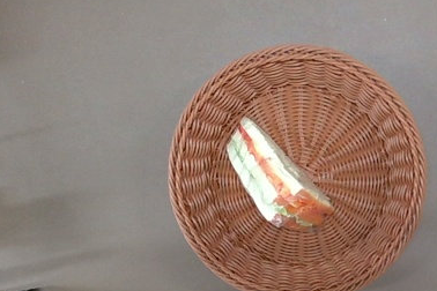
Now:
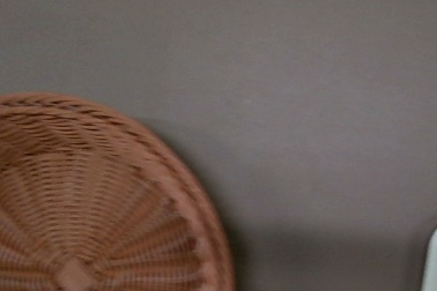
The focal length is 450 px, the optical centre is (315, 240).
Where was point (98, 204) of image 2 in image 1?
[303, 121]
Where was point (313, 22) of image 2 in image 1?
out of view
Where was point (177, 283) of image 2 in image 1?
[371, 161]
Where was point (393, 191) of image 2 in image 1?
out of view
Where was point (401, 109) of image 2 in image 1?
out of view
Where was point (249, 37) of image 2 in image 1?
out of view
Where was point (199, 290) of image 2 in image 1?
[388, 160]
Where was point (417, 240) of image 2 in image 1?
out of view
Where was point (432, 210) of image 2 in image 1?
out of view
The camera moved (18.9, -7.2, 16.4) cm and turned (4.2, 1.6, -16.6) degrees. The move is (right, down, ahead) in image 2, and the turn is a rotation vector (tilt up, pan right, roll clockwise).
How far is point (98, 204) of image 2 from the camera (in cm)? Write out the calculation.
Match in image 1: (303, 121)
Lens distortion: small
With the camera's turn undone = (303, 121) rotated by (-4.2, -1.6, 16.6) degrees = (320, 155)
Disparity in x = 320 - 98 = 222 px
Pixels from centre = 320 - 315 = 5 px
Depth = (focal length · move right - pixels from centre · move ahead) / disparity = (450 · 18.9 - 5 · 16.4) / 222 = (8505 - 82) / 222 = 8423 / 222 = 37.9 cm
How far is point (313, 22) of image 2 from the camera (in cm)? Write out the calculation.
Match in image 1: out of view, so can't triangulate
Estimated depth ≈ 36.4 cm
